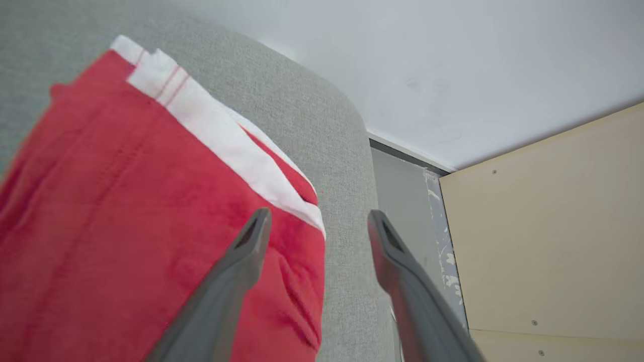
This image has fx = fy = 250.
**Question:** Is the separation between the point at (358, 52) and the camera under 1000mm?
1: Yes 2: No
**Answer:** 1

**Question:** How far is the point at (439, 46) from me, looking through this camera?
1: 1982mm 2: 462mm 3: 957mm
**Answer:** 2

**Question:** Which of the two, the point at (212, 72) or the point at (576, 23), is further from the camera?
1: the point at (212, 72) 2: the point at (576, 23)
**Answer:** 2

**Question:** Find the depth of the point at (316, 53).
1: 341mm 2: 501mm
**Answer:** 2

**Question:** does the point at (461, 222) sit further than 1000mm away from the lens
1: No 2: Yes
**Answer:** 1

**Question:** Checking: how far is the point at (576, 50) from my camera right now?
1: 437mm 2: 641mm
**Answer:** 1

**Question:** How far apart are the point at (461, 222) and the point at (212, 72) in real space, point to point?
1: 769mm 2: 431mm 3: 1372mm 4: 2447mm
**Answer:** 1

